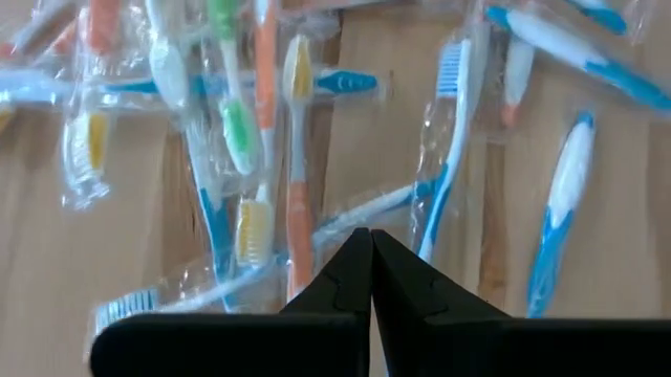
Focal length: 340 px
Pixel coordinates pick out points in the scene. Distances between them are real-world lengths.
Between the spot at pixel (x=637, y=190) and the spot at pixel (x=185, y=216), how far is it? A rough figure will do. I get 26 centimetres.
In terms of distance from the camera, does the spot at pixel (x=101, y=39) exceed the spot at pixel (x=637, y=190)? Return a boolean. False
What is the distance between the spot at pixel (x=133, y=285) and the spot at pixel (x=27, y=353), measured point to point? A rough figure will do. It comes to 6 centimetres.
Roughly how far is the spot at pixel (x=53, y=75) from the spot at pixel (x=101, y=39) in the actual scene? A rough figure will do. Looks like 4 centimetres.
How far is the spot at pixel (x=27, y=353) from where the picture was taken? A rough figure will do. That's 17 centimetres.
